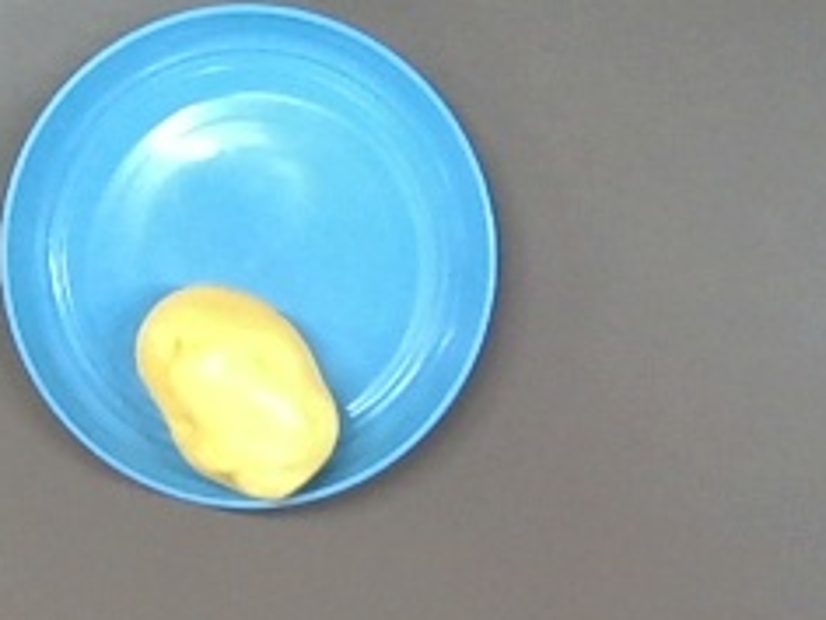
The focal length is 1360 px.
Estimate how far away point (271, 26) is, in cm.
53.5
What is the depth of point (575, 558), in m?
0.582
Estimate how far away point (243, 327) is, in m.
0.529
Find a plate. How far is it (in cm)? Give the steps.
Pixel: (253, 148)
Endpoints: (1, 255), (495, 255)
Span in pixels = 495 - 1 = 494 px
Actual span ≈ 20.0 cm
Distance from the camera = focal length * actual span / span in pixels = 1360 * 20.0 / 494 = 55.1 cm
